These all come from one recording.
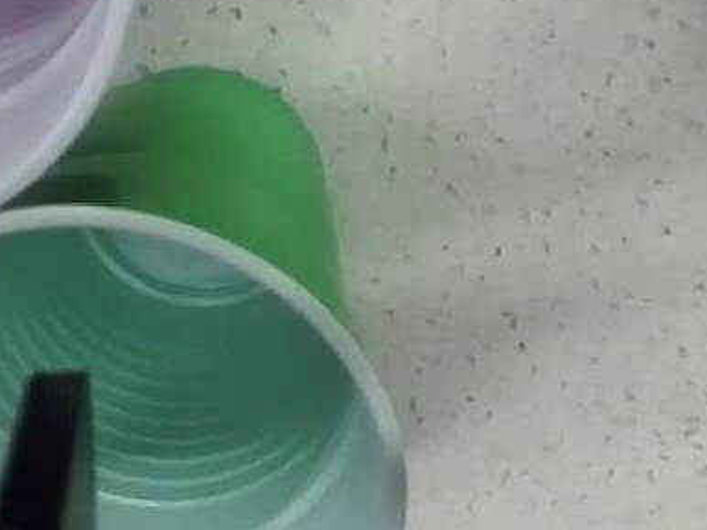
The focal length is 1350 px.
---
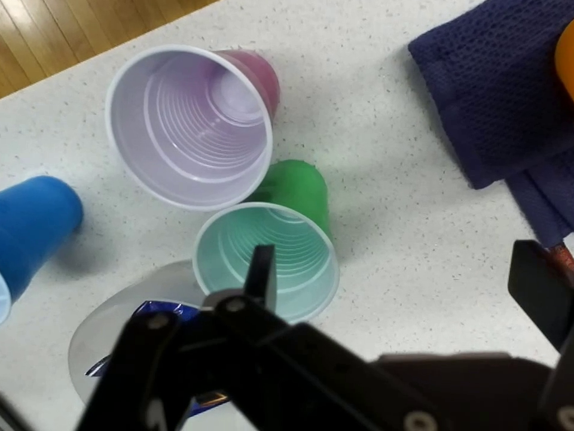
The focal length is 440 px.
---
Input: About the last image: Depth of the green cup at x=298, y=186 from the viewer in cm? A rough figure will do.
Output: Approximately 31 centimeters.
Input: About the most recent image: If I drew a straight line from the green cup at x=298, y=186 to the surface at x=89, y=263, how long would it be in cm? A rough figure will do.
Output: I'd say 26 centimeters.
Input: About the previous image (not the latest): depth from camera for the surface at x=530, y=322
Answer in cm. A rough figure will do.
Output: 33 centimeters or so.
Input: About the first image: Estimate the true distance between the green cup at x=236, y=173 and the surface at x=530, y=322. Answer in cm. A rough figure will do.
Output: That's roughly 12 centimeters.
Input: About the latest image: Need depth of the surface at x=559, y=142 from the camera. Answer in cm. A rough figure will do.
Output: The camera is 32 centimeters from the surface at x=559, y=142.
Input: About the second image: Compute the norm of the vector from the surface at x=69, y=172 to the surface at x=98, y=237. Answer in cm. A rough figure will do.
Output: That's roughly 7 centimeters.
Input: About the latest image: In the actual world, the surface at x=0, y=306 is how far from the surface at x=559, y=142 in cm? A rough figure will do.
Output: Around 43 centimeters.
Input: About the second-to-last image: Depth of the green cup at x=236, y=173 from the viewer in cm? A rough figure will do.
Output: The camera is 23 centimeters from the green cup at x=236, y=173.
